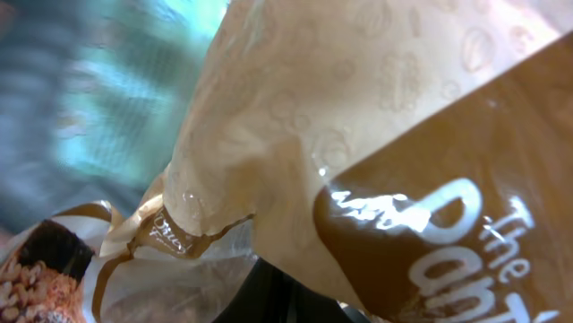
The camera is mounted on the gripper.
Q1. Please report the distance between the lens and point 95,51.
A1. Point 95,51 sits about 12.8 cm away.

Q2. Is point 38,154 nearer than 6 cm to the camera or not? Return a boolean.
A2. false

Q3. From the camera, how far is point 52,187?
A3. I'd estimate 15.6 cm.

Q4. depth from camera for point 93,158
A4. It's roughly 15.0 cm from the lens.

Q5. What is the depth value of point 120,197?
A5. Approximately 15.8 cm.

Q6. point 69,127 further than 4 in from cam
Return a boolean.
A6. true

